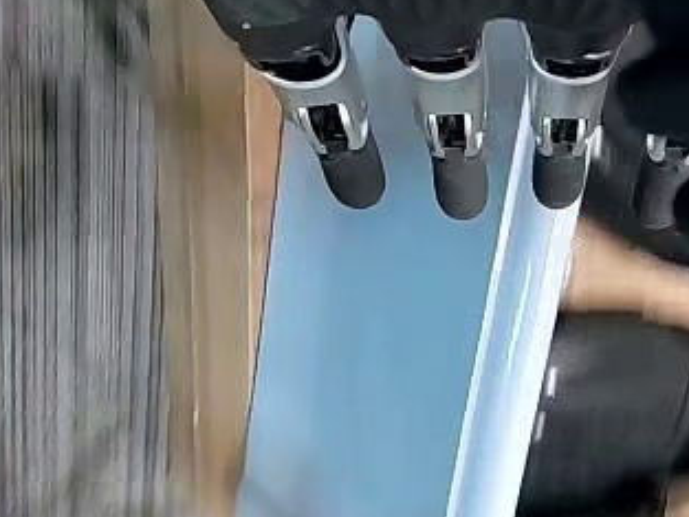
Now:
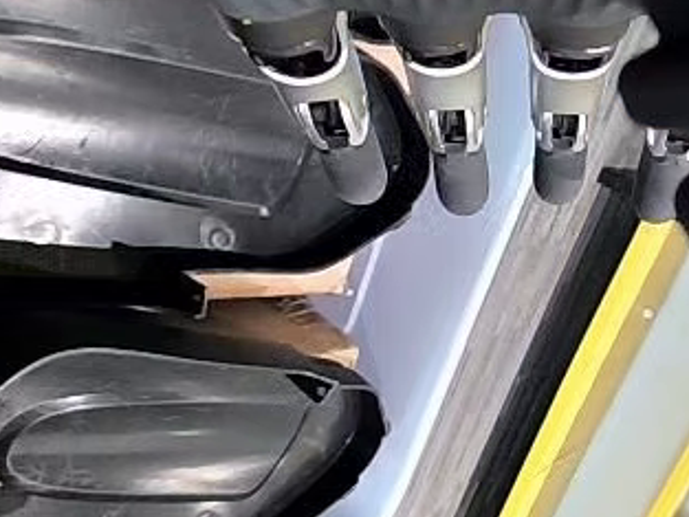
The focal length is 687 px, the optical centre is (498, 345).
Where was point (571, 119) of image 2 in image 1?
on the gripper
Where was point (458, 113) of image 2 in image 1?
on the gripper
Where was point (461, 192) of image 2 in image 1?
on the gripper
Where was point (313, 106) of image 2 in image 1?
on the gripper
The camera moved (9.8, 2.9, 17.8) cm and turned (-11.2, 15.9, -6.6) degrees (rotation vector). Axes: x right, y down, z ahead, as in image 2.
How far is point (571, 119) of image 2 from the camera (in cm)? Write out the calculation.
Same point in image 1: it moves with the camera, so can't triangulate
Depth ≈ 15.6 cm
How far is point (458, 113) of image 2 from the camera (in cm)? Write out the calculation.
Same point in image 1: it moves with the camera, so can't triangulate
Depth ≈ 15.7 cm
